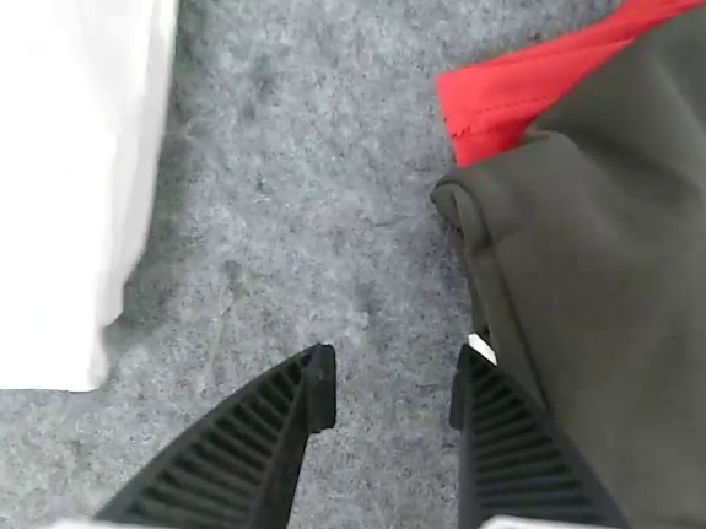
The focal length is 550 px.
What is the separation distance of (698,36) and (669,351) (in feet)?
0.244

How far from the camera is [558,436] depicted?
96mm

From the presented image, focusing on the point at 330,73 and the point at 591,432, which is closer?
the point at 591,432

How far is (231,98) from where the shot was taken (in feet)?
0.601

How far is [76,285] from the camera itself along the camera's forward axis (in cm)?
18.7

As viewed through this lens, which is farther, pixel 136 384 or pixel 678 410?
pixel 136 384

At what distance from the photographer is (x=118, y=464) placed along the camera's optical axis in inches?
7.58

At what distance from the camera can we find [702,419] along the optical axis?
132mm

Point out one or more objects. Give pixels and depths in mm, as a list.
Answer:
- black shirt (632, 222): 123 mm

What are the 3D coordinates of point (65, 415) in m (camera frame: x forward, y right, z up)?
(0.191, -0.097, -0.051)

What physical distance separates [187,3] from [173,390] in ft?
0.418

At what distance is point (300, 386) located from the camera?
118 millimetres

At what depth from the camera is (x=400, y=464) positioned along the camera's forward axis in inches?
7.69

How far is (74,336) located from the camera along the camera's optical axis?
0.189 meters

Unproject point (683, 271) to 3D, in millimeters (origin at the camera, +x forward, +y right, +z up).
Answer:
(122, 74, -2)

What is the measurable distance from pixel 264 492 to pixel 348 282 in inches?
4.20

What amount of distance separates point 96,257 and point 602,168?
0.155 metres
